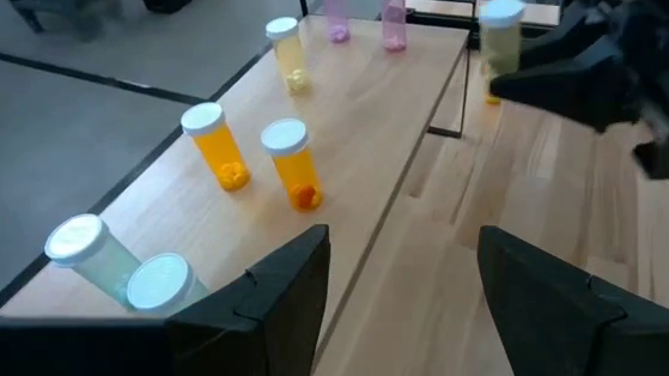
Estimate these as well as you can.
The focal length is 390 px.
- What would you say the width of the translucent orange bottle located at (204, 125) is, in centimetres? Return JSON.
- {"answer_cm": 2.3}
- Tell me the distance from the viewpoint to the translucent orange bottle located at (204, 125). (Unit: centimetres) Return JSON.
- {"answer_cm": 23.8}
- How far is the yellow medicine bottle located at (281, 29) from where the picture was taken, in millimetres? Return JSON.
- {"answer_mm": 315}
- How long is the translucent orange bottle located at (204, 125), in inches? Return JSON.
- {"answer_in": 2.5}
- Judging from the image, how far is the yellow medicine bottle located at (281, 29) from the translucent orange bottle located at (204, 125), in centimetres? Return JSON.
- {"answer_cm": 12.0}
